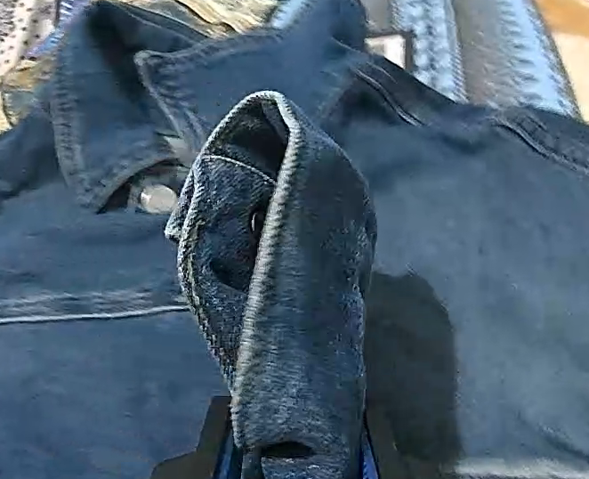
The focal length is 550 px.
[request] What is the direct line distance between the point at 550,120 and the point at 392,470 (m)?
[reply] Roughly 0.182 meters in a straight line.
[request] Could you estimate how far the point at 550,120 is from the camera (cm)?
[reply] About 21.4 centimeters from the camera.
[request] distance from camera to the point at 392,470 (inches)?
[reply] Estimated at 3.4 inches.
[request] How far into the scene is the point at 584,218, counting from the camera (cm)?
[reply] Around 18.2 centimeters.
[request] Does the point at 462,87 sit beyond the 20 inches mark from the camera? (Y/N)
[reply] N.
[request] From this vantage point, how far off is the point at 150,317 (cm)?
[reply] Looks like 22.7 centimeters.
